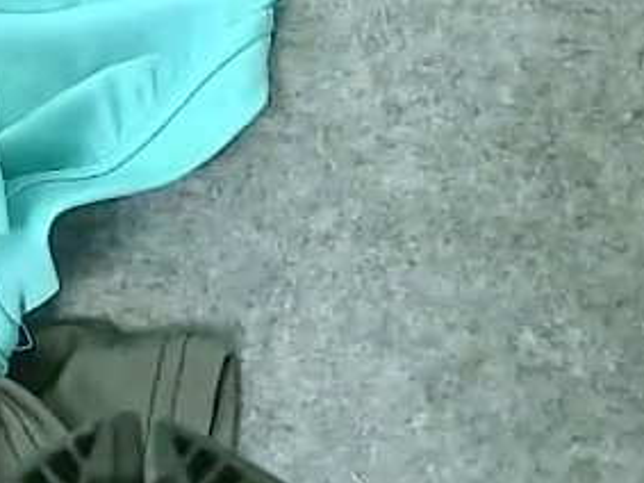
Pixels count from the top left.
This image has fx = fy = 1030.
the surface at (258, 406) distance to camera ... 30.0 cm
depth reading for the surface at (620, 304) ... 30.9 cm
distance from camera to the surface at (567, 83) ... 31.9 cm
